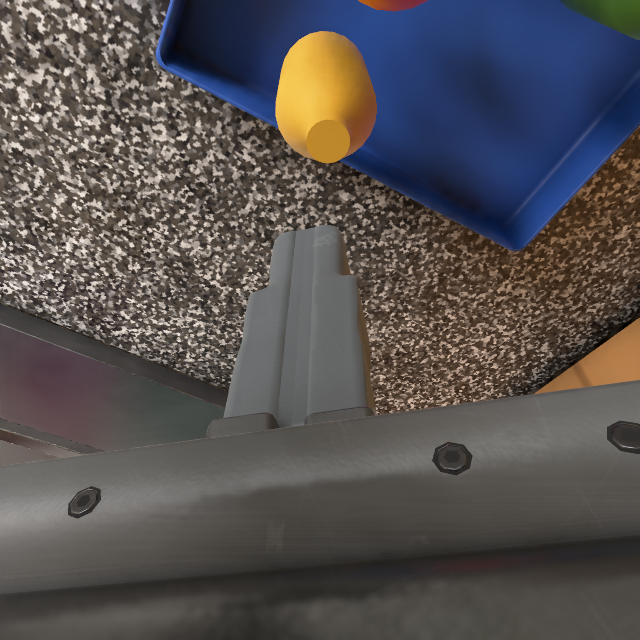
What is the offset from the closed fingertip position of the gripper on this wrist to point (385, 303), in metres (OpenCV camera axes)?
(0.079, 0.000, 0.427)

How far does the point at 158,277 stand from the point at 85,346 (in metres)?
0.14

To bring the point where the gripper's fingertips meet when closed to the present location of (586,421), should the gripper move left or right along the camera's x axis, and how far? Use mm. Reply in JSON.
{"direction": "right", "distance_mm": 35}

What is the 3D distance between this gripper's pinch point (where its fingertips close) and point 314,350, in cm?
5.8

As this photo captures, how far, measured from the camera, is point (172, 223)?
508 mm

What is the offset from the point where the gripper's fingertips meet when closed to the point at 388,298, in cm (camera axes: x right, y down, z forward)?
(8.2, -0.5, 42.2)

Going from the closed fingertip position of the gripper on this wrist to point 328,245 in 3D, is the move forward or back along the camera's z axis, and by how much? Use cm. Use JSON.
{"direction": "back", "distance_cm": 1.8}

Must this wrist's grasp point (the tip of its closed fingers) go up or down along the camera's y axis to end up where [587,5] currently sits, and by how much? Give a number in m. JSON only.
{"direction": "up", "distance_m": 0.167}

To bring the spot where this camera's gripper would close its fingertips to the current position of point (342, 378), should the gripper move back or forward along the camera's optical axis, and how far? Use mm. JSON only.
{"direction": "back", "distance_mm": 59}

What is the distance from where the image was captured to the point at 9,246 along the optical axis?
1.718 feet

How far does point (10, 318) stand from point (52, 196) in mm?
170

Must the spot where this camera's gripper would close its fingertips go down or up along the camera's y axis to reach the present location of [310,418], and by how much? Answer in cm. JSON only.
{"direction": "down", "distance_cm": 3.7}

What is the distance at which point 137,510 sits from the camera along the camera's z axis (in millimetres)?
66

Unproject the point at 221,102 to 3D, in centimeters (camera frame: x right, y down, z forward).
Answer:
(-8.6, -19.0, 43.1)

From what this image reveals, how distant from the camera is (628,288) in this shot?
57.0cm

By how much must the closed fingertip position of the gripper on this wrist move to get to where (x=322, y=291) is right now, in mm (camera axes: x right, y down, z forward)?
(3, 13, -36)

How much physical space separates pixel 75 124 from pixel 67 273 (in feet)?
0.57

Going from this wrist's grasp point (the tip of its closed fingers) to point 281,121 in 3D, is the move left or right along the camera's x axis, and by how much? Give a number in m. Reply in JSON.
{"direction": "left", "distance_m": 0.022}

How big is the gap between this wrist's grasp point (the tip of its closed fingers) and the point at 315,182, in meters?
0.35

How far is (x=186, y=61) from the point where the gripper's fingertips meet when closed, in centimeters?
31.9
